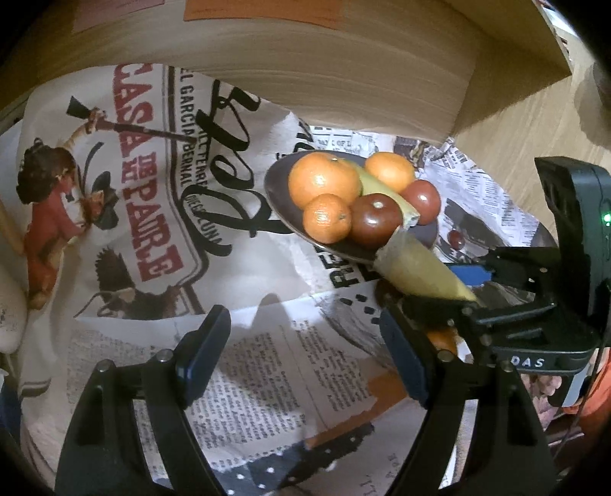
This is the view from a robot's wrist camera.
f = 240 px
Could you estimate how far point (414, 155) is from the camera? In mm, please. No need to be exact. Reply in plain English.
The picture puts point (414, 155) at a depth of 415 mm.
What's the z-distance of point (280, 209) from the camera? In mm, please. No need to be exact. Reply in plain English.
From the lens, point (280, 209) is about 199 mm away.
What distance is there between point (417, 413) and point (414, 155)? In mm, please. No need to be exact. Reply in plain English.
A string stretched from point (417, 413) to point (414, 155) would measure 449 mm.
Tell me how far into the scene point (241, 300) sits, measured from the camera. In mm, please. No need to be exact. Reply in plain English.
The distance from the camera to point (241, 300) is 156 mm.
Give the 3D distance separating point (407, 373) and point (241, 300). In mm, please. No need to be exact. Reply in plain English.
The distance separating point (407, 373) and point (241, 300) is roughly 117 mm.
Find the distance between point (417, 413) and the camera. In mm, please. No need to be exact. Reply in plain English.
Point (417, 413) is at a depth of 109 mm.
